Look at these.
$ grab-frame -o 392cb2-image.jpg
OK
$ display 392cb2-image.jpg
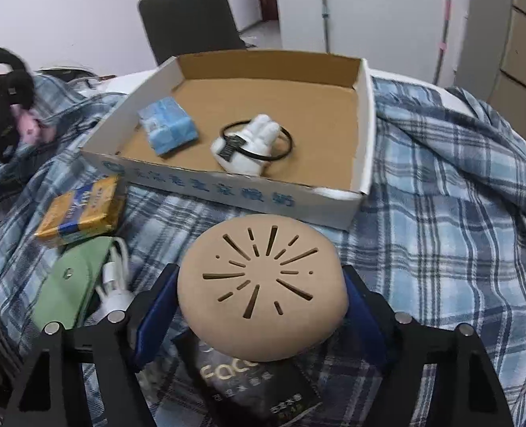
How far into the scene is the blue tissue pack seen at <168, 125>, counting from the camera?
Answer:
7.6in
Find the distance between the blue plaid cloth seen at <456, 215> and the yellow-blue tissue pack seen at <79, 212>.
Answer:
11.6in
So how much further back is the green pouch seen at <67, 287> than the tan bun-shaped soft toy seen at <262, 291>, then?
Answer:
1.2in
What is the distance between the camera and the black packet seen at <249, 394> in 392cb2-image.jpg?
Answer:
3.4in
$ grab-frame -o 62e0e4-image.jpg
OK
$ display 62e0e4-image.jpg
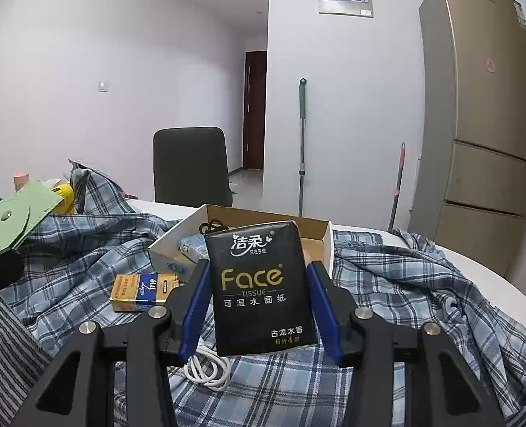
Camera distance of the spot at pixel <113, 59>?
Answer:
56.4in
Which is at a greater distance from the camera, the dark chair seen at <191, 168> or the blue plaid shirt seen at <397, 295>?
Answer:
The dark chair
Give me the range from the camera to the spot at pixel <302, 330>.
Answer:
4.1in
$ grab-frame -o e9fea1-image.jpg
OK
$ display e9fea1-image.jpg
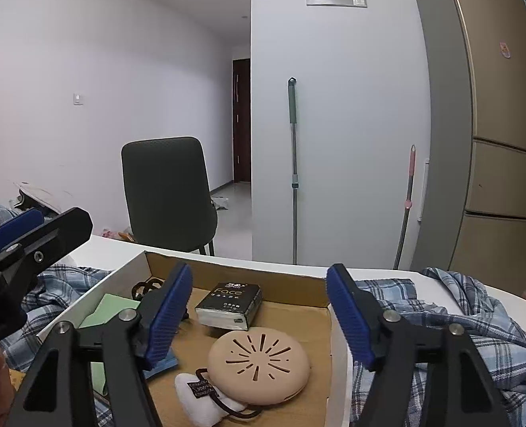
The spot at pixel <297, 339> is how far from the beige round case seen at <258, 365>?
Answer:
2.3in
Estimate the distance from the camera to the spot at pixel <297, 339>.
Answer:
8.3in
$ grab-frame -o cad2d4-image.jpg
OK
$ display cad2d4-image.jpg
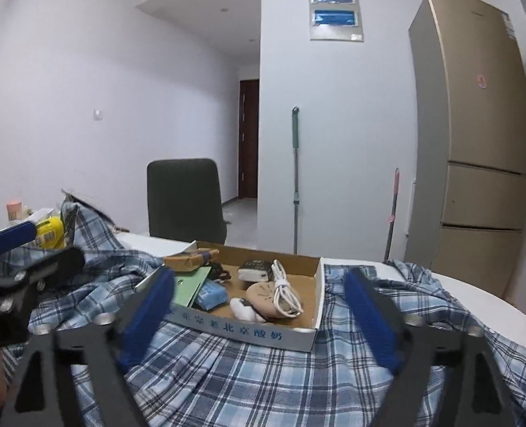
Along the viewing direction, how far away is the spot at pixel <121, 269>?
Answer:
13.8in
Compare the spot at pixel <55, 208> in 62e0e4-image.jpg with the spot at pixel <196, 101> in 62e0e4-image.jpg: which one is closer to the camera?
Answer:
The spot at pixel <55, 208> in 62e0e4-image.jpg
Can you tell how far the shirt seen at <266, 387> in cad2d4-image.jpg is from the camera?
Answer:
8.0in
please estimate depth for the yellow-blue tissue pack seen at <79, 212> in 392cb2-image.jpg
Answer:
6.1in
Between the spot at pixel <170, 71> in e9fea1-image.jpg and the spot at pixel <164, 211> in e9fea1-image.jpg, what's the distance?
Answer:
81.6in
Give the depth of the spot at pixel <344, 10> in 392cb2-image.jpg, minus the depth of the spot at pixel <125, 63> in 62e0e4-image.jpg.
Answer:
-29.4in
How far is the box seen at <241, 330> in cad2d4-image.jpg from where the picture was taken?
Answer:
10.2in
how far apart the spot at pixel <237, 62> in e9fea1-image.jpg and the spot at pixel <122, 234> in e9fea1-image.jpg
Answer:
134.2in
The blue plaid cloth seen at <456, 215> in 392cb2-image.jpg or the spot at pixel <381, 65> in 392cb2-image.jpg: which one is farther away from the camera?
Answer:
The spot at pixel <381, 65> in 392cb2-image.jpg
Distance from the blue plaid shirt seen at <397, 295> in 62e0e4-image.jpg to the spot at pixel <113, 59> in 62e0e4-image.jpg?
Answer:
89.7in
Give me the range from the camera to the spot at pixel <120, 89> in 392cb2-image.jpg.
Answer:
14.0in
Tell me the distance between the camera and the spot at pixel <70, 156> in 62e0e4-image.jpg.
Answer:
52.1in
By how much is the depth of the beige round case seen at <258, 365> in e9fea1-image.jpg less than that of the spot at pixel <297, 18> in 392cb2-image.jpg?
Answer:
30.9in
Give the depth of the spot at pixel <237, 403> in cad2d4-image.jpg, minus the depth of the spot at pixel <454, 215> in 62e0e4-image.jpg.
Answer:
-24.2in
